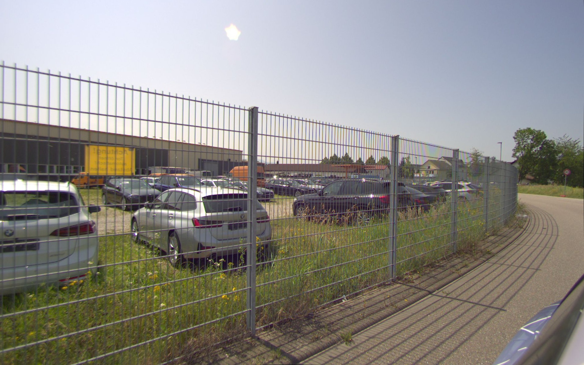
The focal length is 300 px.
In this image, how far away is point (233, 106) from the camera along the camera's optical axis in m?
2.69

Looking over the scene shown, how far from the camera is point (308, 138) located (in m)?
3.25

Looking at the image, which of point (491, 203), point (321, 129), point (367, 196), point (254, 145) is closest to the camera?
point (254, 145)

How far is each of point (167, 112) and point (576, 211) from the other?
20.5 m

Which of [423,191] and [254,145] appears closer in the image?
[254,145]

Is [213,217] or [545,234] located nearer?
[213,217]

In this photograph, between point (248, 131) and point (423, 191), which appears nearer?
point (248, 131)

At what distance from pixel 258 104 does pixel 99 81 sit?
1.26 m

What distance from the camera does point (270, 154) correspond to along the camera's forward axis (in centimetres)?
287

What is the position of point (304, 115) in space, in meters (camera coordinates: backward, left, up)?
(-3.09, -0.16, 0.62)

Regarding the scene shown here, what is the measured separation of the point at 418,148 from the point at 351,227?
4.38 metres

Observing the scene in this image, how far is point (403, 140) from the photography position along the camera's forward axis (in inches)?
181

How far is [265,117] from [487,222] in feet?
24.6

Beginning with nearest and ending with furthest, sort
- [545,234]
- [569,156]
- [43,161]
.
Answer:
[545,234] < [43,161] < [569,156]

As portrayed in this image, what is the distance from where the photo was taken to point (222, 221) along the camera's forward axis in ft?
17.4

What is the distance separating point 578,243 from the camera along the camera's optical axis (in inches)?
292

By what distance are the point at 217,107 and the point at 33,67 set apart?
119cm

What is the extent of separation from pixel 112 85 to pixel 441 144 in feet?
17.3

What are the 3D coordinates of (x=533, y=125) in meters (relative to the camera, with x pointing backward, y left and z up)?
(-78.81, -63.90, 13.37)

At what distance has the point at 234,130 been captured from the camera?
2.64 metres

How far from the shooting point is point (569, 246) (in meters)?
6.98

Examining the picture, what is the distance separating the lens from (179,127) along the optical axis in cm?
239

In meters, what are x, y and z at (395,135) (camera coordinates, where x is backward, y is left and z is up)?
(-4.39, -1.56, 0.61)
